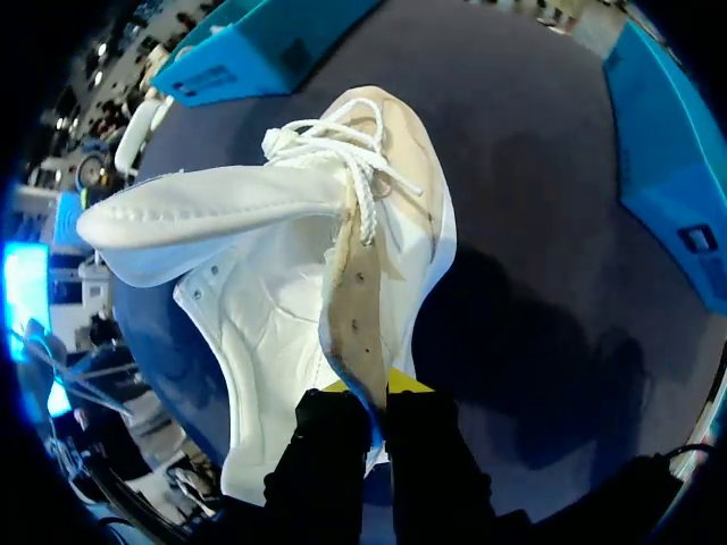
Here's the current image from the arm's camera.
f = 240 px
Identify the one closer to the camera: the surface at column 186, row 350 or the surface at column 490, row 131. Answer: the surface at column 490, row 131
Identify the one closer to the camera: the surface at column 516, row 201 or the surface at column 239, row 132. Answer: the surface at column 516, row 201
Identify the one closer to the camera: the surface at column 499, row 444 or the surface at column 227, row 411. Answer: the surface at column 499, row 444
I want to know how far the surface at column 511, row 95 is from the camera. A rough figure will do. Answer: 171 millimetres
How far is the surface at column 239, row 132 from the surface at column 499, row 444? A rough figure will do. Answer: 501 millimetres
